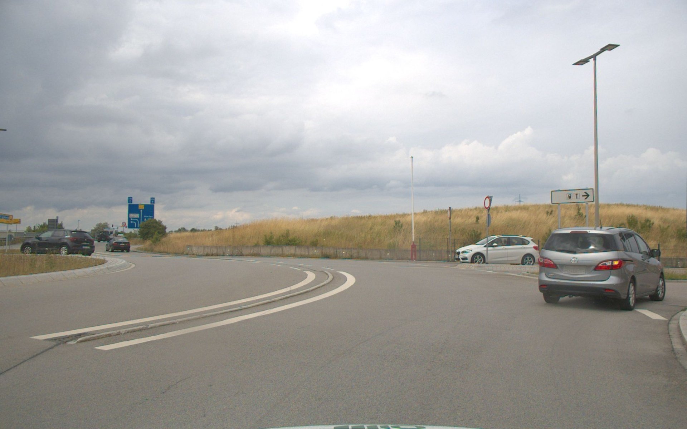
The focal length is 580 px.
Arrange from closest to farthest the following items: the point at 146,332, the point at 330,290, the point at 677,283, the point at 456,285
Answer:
1. the point at 146,332
2. the point at 330,290
3. the point at 456,285
4. the point at 677,283

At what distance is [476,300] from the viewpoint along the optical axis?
503 inches

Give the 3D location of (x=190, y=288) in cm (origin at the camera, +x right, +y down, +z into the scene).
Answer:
(-394, 184, 1437)

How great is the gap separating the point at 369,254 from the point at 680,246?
2666cm

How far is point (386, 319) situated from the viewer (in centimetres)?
968

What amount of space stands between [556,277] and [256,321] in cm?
597

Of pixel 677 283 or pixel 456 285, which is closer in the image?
pixel 456 285

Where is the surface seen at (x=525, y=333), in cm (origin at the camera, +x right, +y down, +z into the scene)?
(259, 172, 851)

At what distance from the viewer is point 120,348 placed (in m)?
7.19

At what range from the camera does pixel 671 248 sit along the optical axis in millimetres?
45166

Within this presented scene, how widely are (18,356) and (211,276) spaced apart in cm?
1140

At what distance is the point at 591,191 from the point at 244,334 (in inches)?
640

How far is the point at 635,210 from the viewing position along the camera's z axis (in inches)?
2370

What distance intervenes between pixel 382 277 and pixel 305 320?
31.7 ft

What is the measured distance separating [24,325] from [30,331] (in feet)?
2.17

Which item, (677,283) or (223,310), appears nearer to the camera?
(223,310)

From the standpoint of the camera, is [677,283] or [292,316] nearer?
[292,316]

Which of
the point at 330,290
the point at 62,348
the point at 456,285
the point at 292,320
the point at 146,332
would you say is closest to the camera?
the point at 62,348

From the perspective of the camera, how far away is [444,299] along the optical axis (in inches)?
504

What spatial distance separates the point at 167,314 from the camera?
32.9ft

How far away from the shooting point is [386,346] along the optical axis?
7.40 meters

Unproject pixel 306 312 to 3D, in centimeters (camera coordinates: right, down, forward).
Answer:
(-77, 175, 1046)

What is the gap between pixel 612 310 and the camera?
11.3 m
